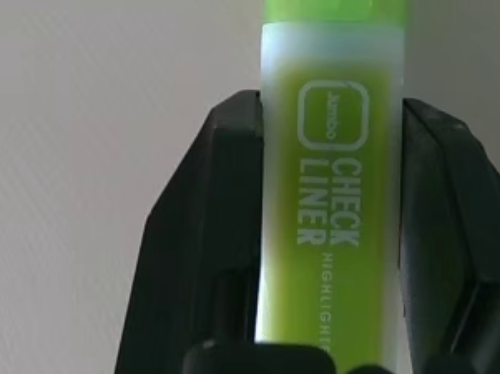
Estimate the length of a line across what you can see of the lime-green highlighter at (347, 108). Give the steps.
Physical span ≈ 2.2 cm
Edges: (263, 105), (401, 110)
Span in the image = sqrt((401 - 263)^2 + (110 - 105)^2) = 138 px
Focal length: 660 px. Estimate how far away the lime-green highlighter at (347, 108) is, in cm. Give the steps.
Depth = focal length * physical span / span in the image = 660 * 2.2 / 138 = 10.5 cm
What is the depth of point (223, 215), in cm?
8.1
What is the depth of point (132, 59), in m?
0.133
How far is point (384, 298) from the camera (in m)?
0.104
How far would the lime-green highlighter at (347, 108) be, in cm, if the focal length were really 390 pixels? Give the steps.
Depth = focal length * physical span / span in the image = 390 * 2.2 / 138 = 6.2 cm
